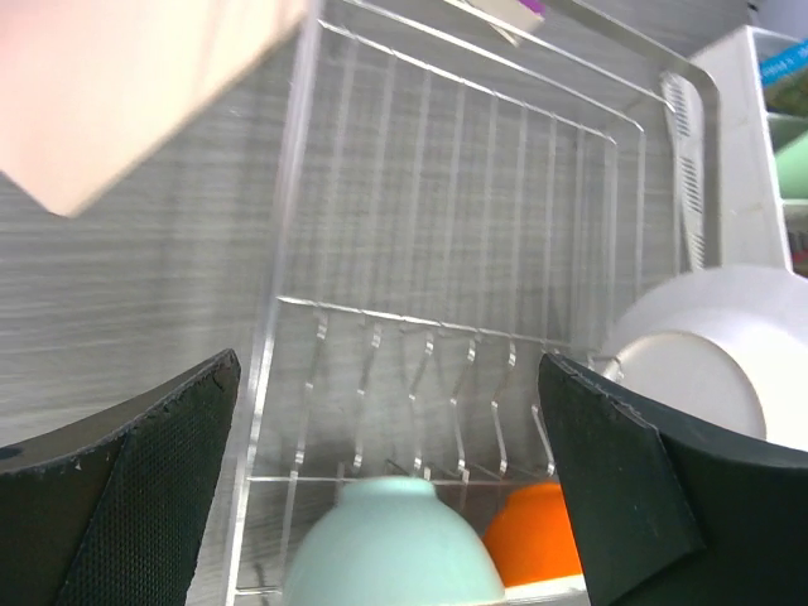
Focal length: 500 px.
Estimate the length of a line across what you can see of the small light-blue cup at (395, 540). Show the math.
Actual size ≈ 9.1 cm
Edges: (303, 540), (480, 540)
Apparent size = 480 - 303 = 177 px
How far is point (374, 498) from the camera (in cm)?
25.3
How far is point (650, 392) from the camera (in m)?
0.300
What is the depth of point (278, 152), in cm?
33.7
